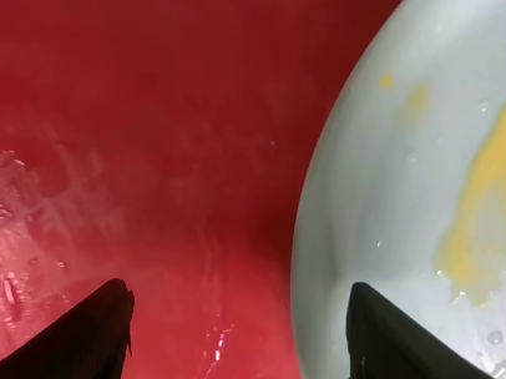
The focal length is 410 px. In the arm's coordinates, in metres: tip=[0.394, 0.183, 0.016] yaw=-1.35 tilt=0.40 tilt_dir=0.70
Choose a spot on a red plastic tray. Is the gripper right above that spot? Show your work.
Red plastic tray: pixel (28, 79)
Where the gripper would land: (248, 271)
Error right in the picture: about -0.068 m
Error up in the picture: about 0.055 m
Picture right, in the arm's axes = (cos(yaw), sin(yaw)) = (cos(-1.35), sin(-1.35)) = (0.219, -0.976)
Picture up, in the arm's axes = (-sin(yaw), cos(yaw)) = (0.976, 0.219)
Move = error right * picture right + error up * picture up = -0.068 * (0.219, -0.976) + 0.055 * (0.976, 0.219) = (0.039, 0.078) m
New position = tip + move = (0.394, 0.183) + (0.039, 0.078) = (0.433, 0.261) m
Distance to move = sqrt(0.039^2 + 0.078^2) = 0.087 m
Lined up (within 0.02 m)? 0.087 >= 0.02, so no
